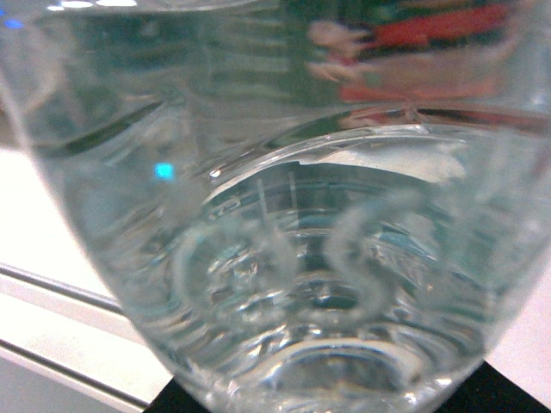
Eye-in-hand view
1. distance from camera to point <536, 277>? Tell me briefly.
The distance from the camera to point <536, 277> is 0.191 metres.
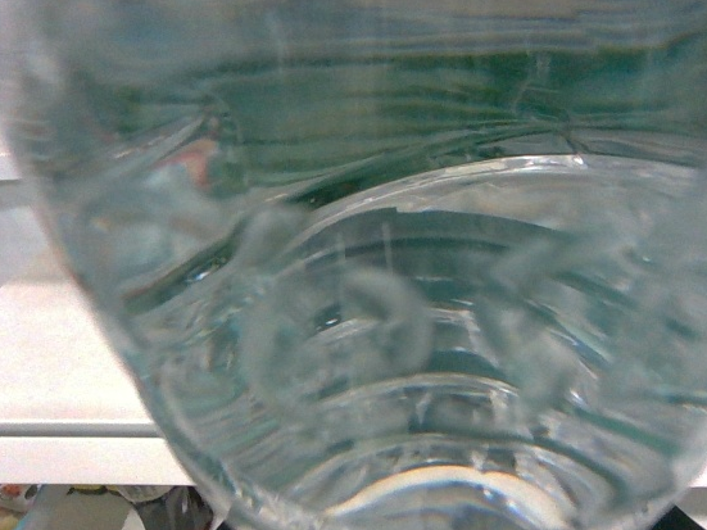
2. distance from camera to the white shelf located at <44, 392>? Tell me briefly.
The distance from the camera to the white shelf located at <44, 392> is 0.306 metres.
